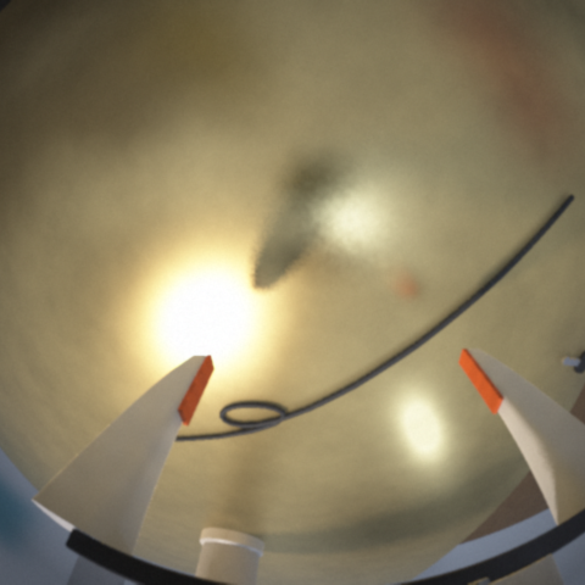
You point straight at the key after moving 21.3 centimeters to the right and 4.5 centimeters down.
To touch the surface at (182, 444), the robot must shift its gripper 11.8 centimeters to the left, 11.6 centimeters down and 3.6 centimeters forward.
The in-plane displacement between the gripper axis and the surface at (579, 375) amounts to 23.3 centimeters to the right and 6.7 centimeters down.
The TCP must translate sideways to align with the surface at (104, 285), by 13.8 centimeters to the left.
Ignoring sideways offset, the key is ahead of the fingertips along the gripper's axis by 3.2 centimeters.
